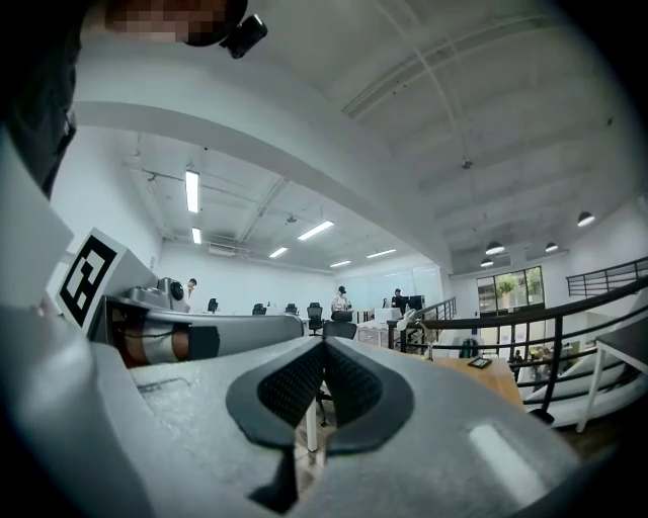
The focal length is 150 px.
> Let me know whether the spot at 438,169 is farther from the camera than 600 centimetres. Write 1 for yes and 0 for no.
0
